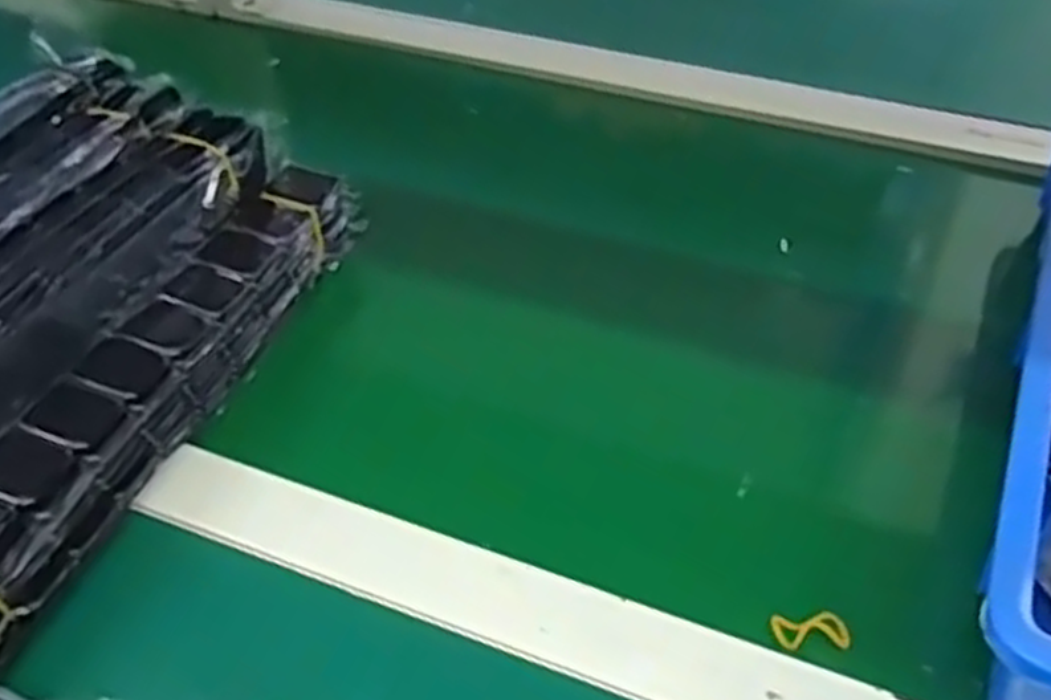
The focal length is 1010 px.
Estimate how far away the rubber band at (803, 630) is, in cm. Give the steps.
Edge pixels: (770, 633), (849, 630)
Actual size ≈ 3.3 cm
Size in the image = √((849 - 770)² + (633 - 630)²) = 79 px
Depth = focal length × actual size / size in the image = 1010 × 3.3 / 79 = 42.2 cm
